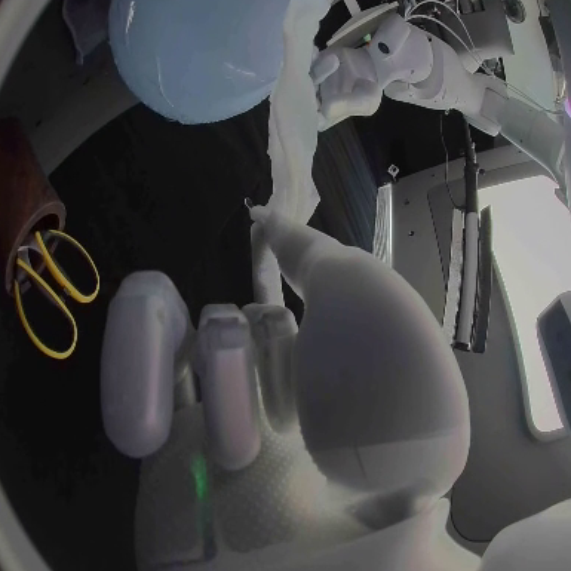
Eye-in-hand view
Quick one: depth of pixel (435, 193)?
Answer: Somewhere near 190.4 cm.
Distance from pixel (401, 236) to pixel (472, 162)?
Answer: Around 165.2 cm.
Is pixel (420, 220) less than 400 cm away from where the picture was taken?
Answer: yes
